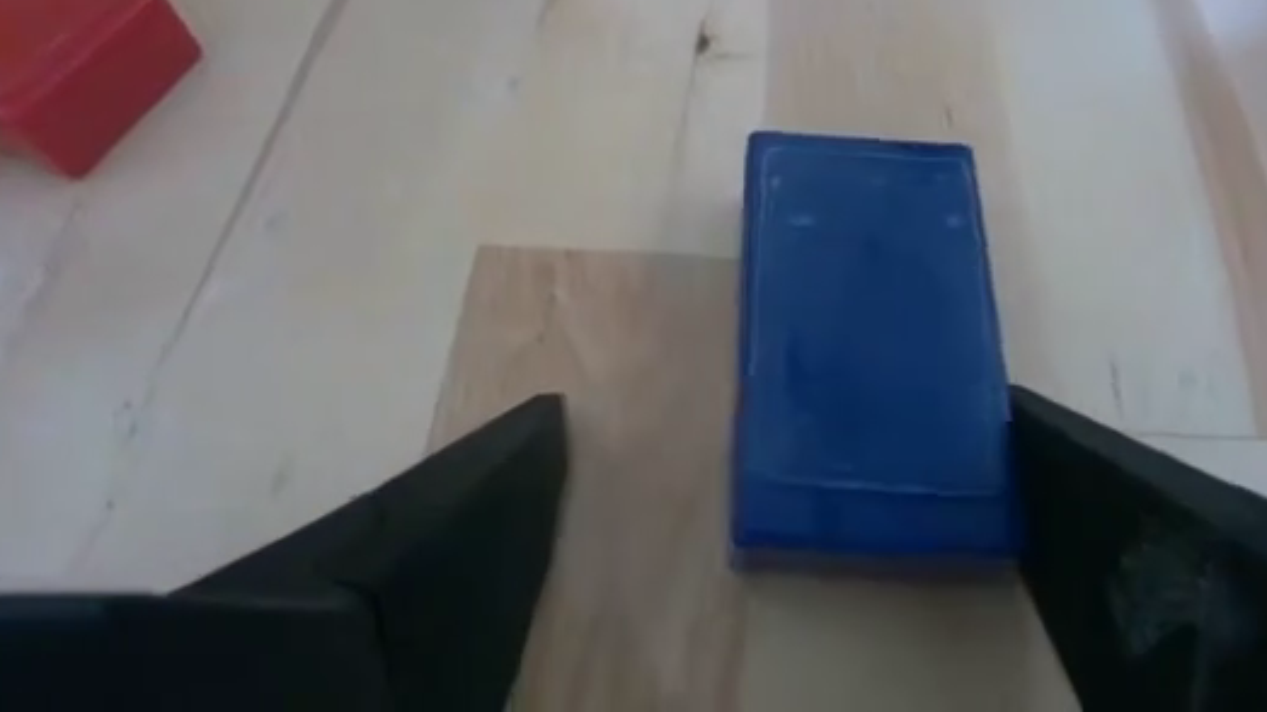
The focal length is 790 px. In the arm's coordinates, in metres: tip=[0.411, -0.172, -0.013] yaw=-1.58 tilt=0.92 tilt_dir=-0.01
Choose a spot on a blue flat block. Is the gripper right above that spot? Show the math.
Blue flat block: at (870, 335)
Going straight down, the gripper lands at: (783, 420)
Error right in the picture ≈ 0.009 m
Error up in the picture ≈ 0.002 m
Picture right, in the arm's axes = (cos(yaw), sin(yaw)) = (cos(-1.58), sin(-1.58)) = (-0.009, -1.000)
Picture up, in the arm's axes = (-sin(yaw), cos(yaw)) = (1.000, -0.009)
Move = error right × picture right + error up × picture up = 0.009 × (-0.009, -1.000) + 0.002 × (1.000, -0.009) = (0.002, -0.009) m
Goal = tip + move = (0.411, -0.172) + (0.002, -0.009) = (0.413, -0.181) m
Length of the move = √(0.002² + (-0.009)²) = 0.009 m
Lined up (within 0.02 m)? 0.009 < 0.02, so yes
